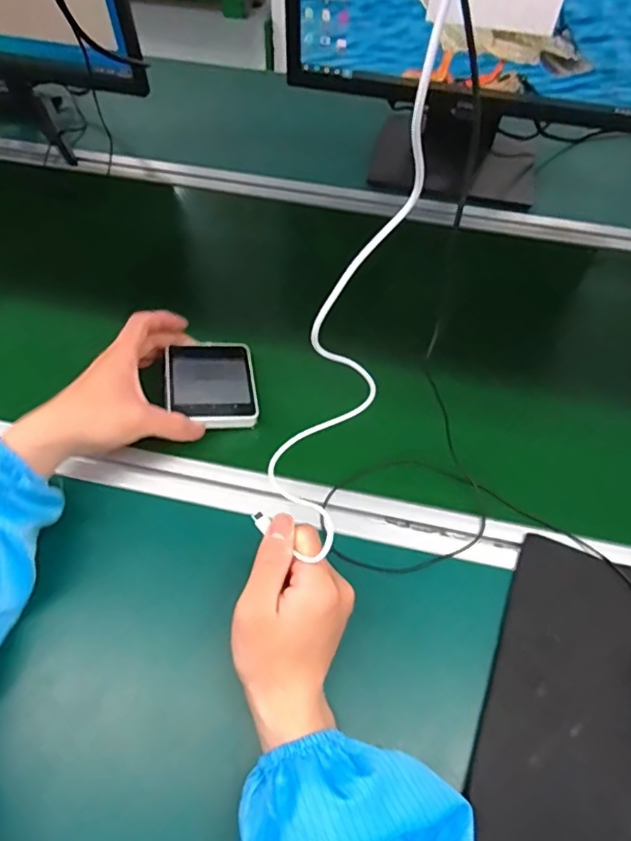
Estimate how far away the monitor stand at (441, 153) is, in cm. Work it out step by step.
Endpoints: (376, 137), (534, 162)
True size: about 21.3 cm
Size in the image = sqrt((534 - 376)^2 + (162 - 137)^2) = 160 px
Focal length: about 550 px
Depth = focal length * true size / size in the image = 550 * 21.3 / 160 = 73.2 cm
